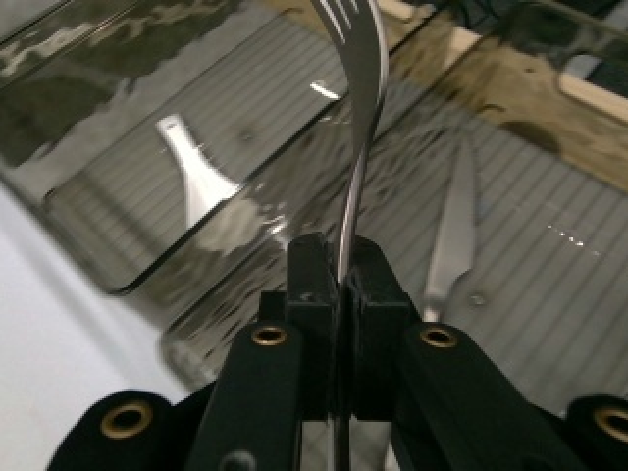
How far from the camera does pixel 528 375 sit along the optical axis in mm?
215

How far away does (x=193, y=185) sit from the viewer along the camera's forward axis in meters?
0.260

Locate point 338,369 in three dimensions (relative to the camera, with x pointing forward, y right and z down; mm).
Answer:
(82, 5, 26)

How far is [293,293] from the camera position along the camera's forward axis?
80mm

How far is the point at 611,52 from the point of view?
0.760 ft

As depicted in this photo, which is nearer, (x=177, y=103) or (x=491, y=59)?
(x=491, y=59)

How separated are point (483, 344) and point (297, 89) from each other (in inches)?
8.28

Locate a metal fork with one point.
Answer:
(358, 118)

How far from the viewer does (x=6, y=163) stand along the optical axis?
0.282 m

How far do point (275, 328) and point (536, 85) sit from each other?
0.861 feet

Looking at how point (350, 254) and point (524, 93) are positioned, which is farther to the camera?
point (524, 93)

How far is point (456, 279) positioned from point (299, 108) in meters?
0.158

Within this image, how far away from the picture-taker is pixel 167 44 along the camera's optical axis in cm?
32.0

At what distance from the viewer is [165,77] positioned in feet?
1.036

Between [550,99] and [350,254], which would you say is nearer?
[350,254]

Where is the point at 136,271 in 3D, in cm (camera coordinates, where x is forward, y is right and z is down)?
(24.9, -10.7, 2.2)

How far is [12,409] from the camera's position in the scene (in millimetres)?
215

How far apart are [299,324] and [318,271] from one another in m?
0.015
